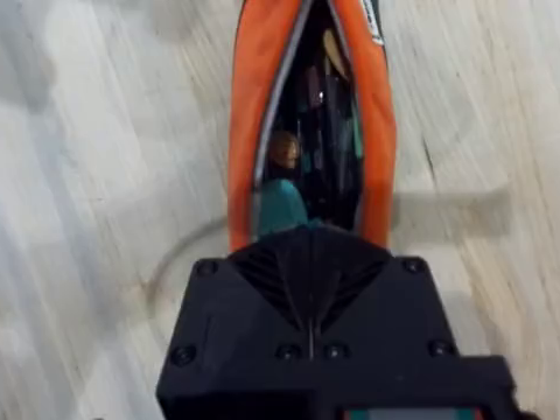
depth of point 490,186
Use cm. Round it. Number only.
27

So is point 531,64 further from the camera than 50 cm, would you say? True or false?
false

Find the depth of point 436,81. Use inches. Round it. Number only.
11

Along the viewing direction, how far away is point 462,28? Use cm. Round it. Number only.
27

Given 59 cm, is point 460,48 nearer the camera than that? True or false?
true

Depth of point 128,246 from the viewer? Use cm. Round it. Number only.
30

